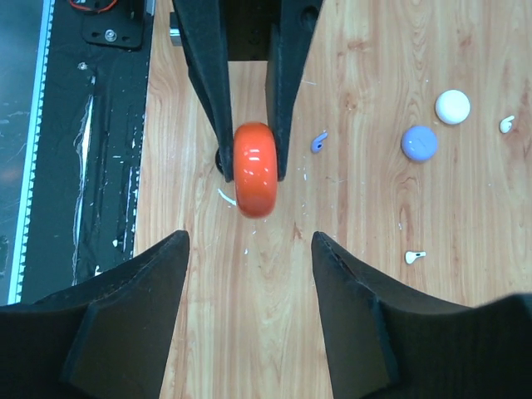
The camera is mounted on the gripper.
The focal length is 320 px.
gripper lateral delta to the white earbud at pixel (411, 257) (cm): right: 20.9
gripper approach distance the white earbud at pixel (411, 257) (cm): 14.2
